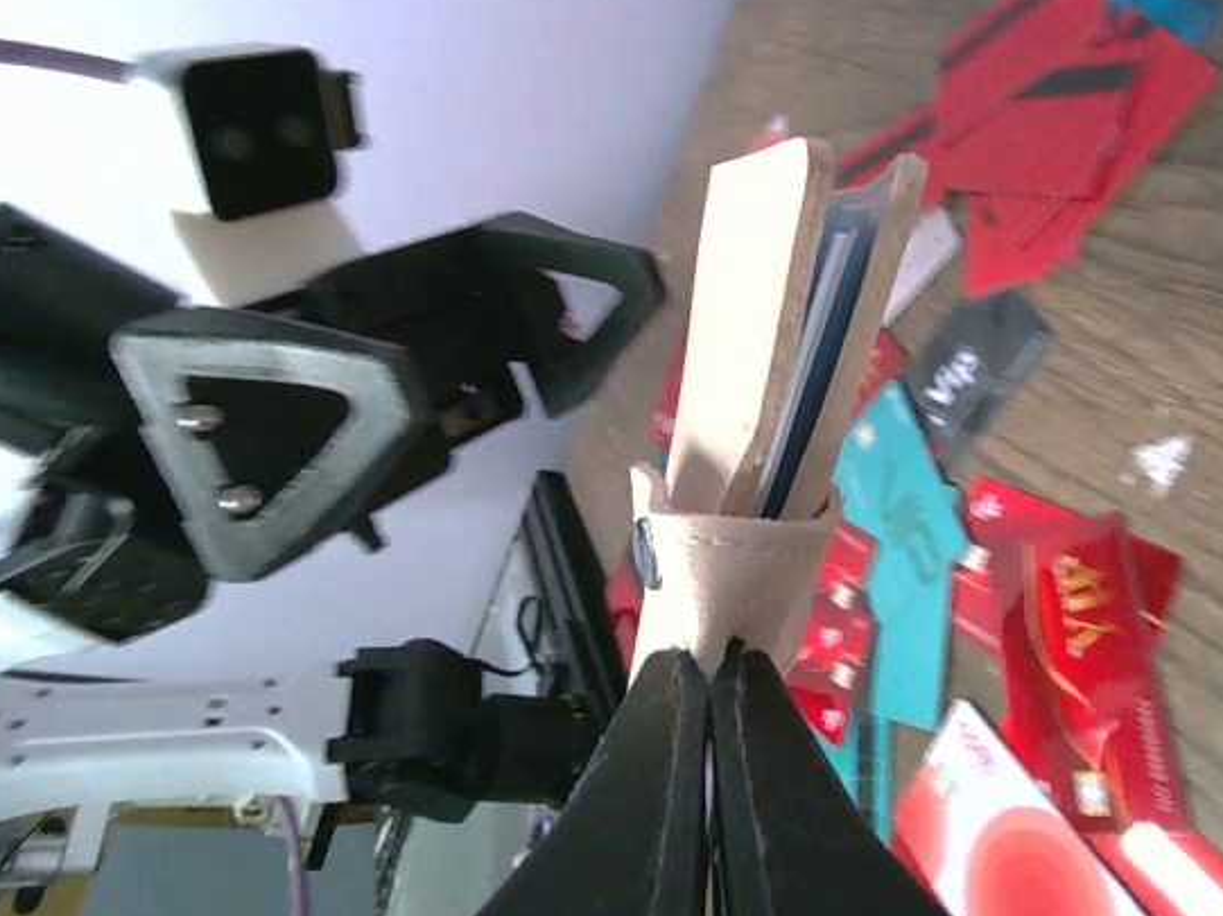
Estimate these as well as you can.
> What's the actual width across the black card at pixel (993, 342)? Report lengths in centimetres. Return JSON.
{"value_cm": 6.1}
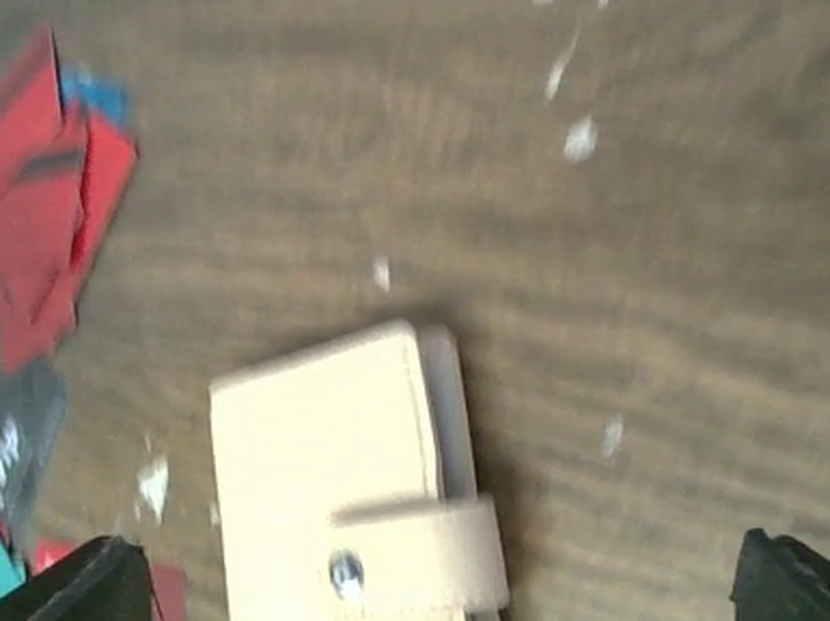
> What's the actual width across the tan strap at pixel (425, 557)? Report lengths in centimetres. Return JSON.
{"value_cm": 2.2}
